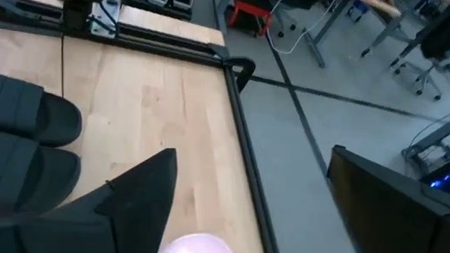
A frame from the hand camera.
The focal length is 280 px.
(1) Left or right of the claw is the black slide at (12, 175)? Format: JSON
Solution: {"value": "left"}
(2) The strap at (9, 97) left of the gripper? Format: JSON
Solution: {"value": true}
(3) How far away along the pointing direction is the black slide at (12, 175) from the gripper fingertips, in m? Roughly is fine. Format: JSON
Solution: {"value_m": 0.17}
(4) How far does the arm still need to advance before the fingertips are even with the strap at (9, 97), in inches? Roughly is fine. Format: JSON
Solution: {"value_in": 9}
